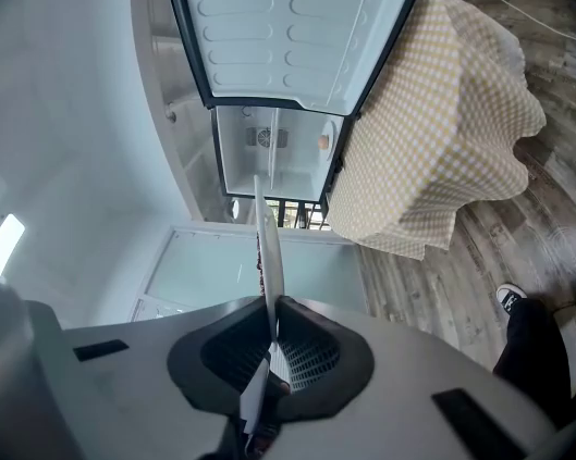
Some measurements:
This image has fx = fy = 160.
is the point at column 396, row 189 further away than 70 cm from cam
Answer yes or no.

No

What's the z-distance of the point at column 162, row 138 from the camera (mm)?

Close to 1196 mm.

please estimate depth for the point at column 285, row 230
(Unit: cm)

That's 203.7 cm.

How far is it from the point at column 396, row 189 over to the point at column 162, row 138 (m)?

Around 1.862 m, point to point.

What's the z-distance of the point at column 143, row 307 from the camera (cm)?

Maybe 128.5 cm.

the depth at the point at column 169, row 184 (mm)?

Close to 1603 mm.

